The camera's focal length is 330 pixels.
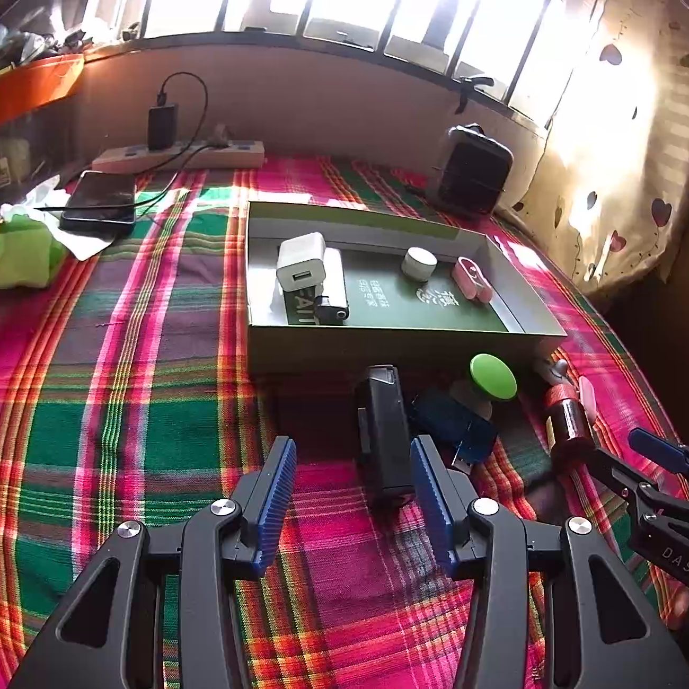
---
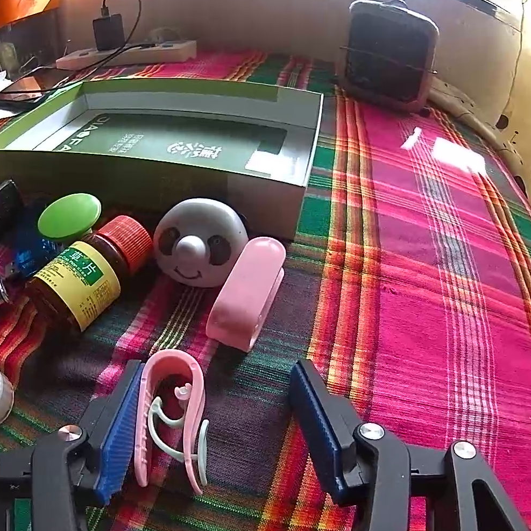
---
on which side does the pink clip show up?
left
